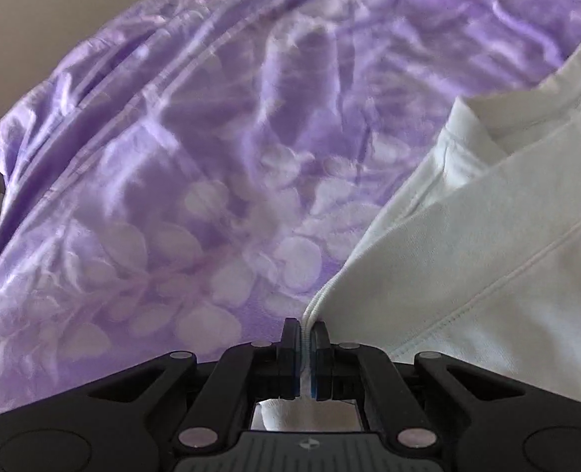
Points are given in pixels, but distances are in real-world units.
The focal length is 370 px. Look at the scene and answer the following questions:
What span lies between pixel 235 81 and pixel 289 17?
0.404ft

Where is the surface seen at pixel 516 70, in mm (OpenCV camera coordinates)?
(158, -118, 209)

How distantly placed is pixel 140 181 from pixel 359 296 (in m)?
0.177

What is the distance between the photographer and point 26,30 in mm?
1047

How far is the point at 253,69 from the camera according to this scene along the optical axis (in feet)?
0.971

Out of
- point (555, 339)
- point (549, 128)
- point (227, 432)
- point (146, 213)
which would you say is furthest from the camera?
point (146, 213)

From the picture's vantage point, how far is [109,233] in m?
0.226

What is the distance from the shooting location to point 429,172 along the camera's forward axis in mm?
187

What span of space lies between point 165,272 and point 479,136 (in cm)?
19.4

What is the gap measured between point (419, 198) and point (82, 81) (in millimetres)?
465

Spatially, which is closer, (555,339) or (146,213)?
(555,339)

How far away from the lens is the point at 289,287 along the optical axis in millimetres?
183

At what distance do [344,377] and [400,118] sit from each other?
0.564ft

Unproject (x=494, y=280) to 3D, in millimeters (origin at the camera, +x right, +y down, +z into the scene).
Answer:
(87, 19, 141)

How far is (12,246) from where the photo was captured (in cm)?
26.3

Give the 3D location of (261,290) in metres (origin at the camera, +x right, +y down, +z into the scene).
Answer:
(-0.015, 0.028, 0.190)

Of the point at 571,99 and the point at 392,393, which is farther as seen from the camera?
the point at 571,99

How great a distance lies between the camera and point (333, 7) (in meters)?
0.339

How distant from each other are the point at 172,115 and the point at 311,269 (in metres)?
0.176

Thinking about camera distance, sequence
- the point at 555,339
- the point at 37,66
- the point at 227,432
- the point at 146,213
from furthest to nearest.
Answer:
the point at 37,66, the point at 146,213, the point at 555,339, the point at 227,432

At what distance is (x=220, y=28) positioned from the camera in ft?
1.217

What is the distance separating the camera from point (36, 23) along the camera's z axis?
1.054 m
